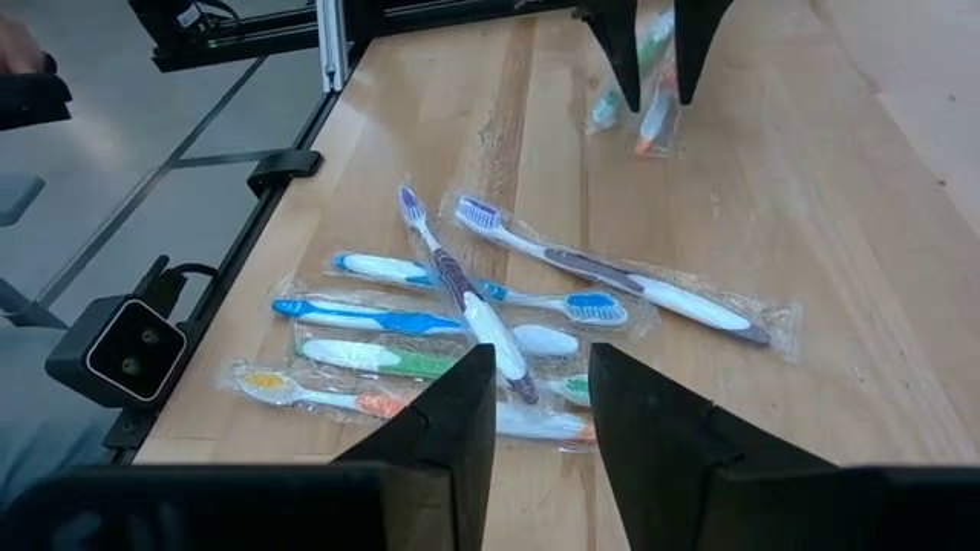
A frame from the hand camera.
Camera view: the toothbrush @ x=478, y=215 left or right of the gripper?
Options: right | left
left
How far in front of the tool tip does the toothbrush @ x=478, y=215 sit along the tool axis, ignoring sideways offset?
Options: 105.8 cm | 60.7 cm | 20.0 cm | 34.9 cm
20.0 cm
